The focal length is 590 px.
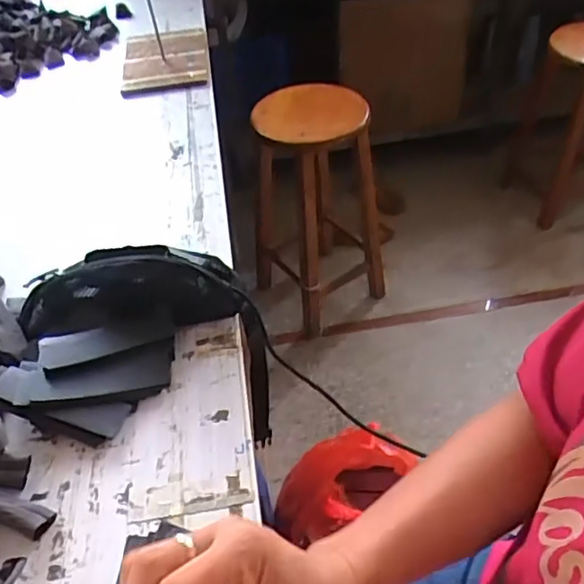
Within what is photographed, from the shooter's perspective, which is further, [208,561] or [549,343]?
[549,343]

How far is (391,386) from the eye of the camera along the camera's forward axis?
165.1 centimetres

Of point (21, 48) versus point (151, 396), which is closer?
point (151, 396)

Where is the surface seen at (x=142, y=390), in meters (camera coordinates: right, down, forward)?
(-0.171, 0.112, 0.678)

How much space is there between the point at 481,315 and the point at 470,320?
33 mm

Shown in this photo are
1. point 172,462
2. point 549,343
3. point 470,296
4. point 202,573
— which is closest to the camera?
point 202,573

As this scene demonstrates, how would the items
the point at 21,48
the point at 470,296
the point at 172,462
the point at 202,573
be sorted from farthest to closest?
1. the point at 470,296
2. the point at 21,48
3. the point at 172,462
4. the point at 202,573

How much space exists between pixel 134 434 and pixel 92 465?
0.052 m

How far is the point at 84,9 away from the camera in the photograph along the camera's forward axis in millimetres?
1660

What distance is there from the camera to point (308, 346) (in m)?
1.687

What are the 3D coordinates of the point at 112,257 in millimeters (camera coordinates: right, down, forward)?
(-218, -42, 721)

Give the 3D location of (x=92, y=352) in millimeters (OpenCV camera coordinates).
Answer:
(-234, 71, 693)

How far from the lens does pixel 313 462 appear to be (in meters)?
1.124

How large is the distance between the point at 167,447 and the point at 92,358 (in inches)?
5.63

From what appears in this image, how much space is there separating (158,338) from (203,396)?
0.364 ft

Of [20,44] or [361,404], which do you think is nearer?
[20,44]

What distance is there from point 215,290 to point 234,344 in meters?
0.071

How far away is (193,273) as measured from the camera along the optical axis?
725 millimetres

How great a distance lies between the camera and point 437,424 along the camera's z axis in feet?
5.176

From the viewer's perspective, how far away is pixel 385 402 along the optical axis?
5.332 ft

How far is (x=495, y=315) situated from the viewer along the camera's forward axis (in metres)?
1.728

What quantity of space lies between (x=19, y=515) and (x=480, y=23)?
1906 millimetres

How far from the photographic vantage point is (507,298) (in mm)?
1752
